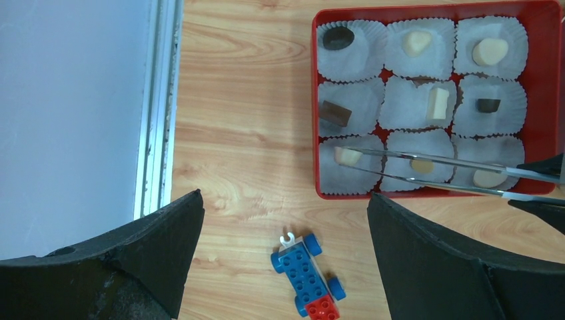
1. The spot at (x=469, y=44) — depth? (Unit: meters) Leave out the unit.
0.332
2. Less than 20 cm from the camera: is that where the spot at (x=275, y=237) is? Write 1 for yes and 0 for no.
0
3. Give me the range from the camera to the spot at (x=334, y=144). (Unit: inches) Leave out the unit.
13.6
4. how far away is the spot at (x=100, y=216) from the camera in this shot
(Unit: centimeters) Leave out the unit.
36.3
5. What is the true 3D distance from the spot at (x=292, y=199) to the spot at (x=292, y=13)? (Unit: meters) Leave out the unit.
0.232
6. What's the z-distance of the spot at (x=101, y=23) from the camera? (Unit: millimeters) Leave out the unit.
324
